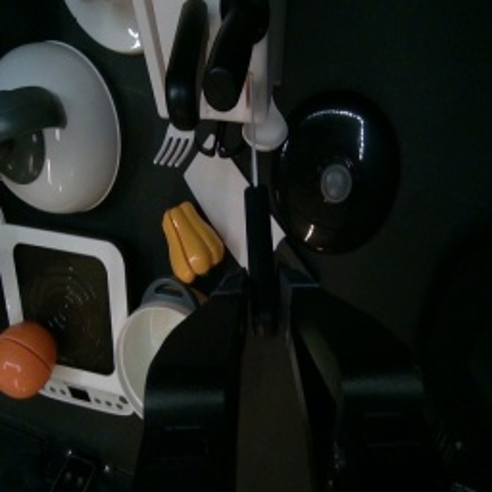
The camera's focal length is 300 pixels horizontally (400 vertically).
Prompt: gripper aperture needed for the round black lid @ [331, 173]? I need it in inches. A rough figure will do. Format: JSON
Response: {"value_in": 4}

